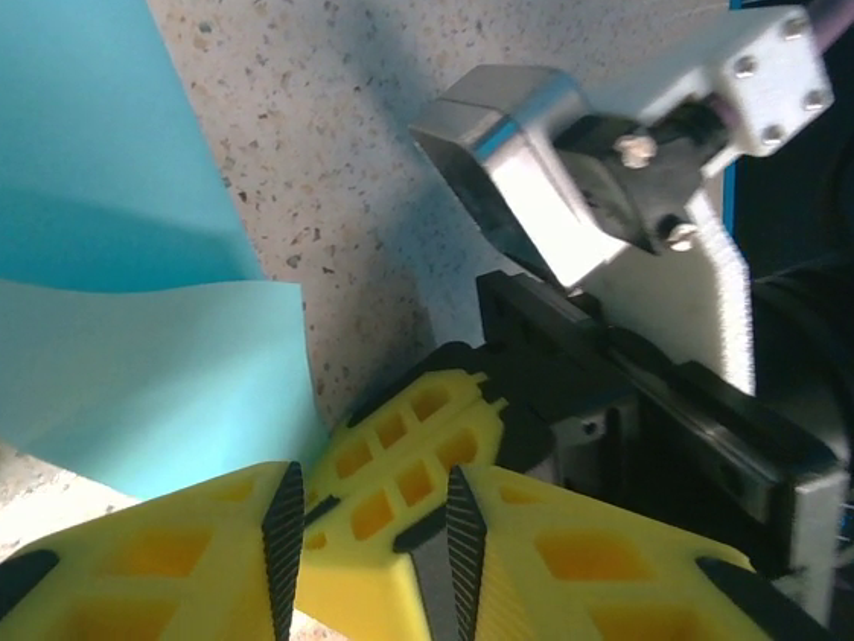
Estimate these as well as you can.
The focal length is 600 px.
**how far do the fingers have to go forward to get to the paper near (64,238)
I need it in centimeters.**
2.7 centimetres

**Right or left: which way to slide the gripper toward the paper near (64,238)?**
left

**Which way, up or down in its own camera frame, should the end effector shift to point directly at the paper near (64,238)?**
up

